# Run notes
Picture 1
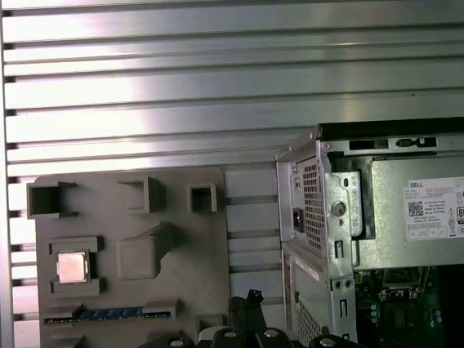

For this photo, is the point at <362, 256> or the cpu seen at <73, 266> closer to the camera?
The point at <362, 256>.

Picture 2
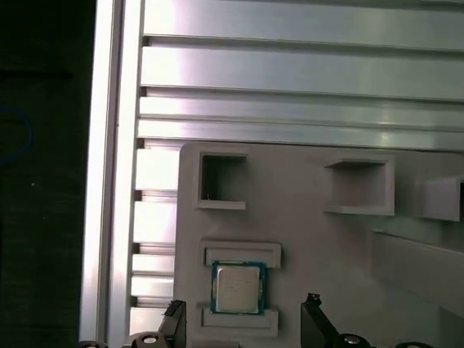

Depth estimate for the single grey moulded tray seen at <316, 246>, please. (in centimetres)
23.9 cm.

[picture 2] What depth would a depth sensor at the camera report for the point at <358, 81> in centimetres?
25.6 cm.

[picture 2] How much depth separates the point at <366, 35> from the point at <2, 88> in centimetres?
84.0 cm.

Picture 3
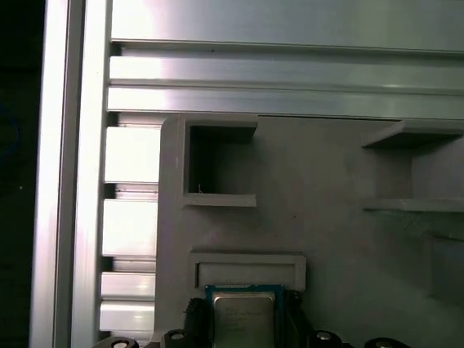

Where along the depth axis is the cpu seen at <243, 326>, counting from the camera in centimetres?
14.7 cm.

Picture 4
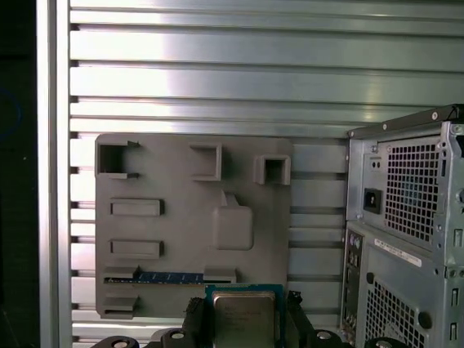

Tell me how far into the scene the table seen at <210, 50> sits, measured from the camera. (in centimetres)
36.5 cm.

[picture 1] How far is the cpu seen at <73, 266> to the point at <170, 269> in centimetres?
10.8 cm.

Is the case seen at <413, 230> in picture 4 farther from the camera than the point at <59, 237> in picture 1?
No.

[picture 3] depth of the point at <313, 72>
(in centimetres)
18.7 cm.

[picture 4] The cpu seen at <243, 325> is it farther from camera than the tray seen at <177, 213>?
No.

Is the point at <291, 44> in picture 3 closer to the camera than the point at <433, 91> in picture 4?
Yes.

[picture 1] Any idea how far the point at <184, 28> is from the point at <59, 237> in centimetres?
28.7 cm.

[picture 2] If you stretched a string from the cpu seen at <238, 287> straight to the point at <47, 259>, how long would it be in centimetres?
107.3 cm.

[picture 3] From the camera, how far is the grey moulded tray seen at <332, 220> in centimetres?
17.3 cm.

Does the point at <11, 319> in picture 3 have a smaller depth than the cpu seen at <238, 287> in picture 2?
No.

